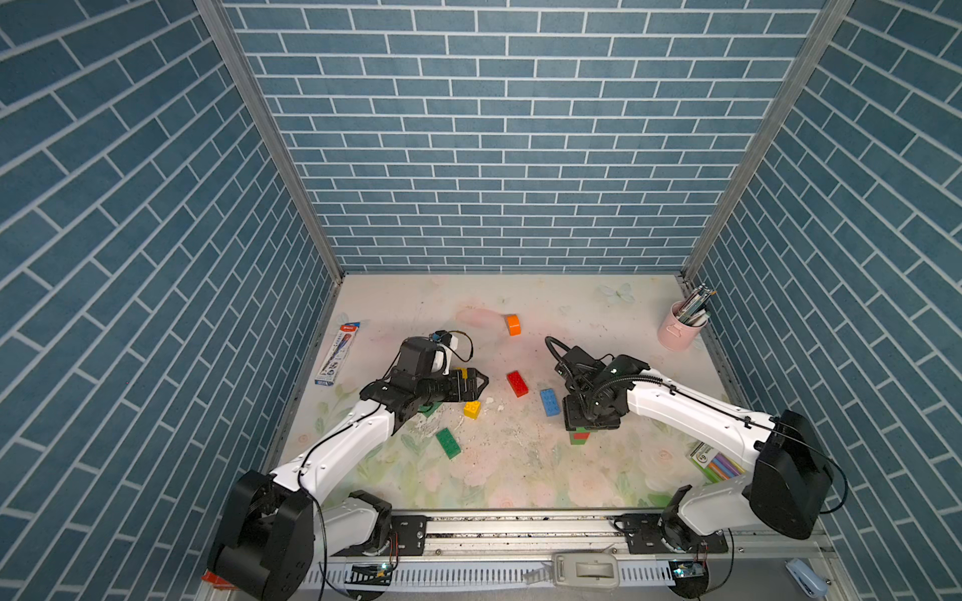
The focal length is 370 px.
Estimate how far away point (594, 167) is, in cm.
97.4
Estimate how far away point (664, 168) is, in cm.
98.8
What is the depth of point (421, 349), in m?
0.651
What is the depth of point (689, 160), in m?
0.972
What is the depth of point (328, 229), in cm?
112.0
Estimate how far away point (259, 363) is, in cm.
86.9
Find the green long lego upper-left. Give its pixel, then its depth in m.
(429, 411), 0.920 m
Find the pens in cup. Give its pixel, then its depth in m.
(694, 311), 0.986 m
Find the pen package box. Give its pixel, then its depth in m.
(342, 340), 1.046 m
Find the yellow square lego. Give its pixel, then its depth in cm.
(471, 410), 89.4 cm
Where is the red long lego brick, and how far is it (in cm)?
(517, 382), 96.2 cm
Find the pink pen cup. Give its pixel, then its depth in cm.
(673, 333), 99.8 cm
